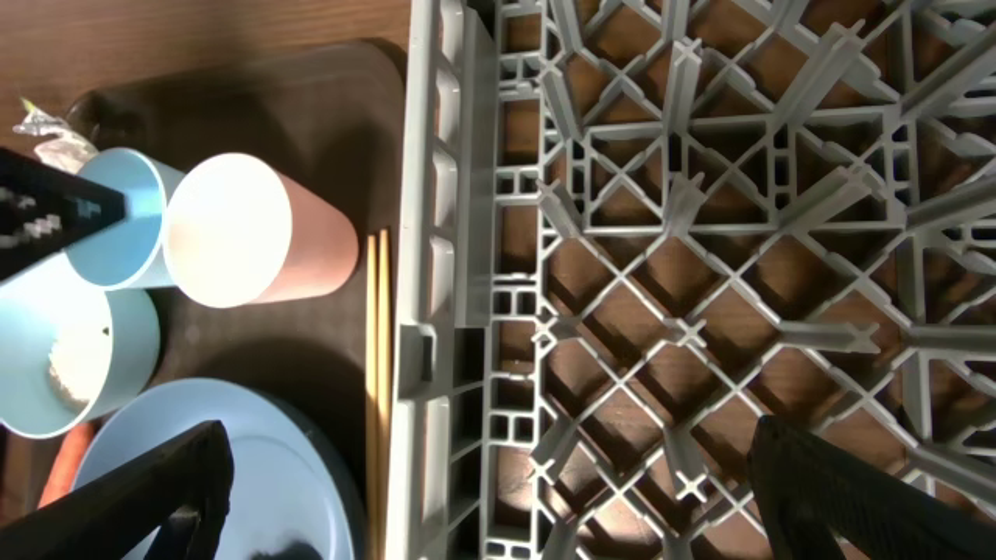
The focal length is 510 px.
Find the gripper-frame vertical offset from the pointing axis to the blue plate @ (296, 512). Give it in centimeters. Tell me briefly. You'd move 19.2 cm down.
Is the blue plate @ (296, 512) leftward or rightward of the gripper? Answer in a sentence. With respect to the fingers, the blue plate @ (296, 512) is located on the left.
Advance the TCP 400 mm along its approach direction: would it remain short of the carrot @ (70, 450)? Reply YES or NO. NO
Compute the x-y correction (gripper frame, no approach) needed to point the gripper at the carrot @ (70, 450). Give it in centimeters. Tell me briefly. It's 30.0 cm to the left and 18.7 cm down.
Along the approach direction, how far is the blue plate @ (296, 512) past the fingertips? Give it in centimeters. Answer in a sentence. To be level with the blue plate @ (296, 512), the gripper must still advance 15.1 cm.
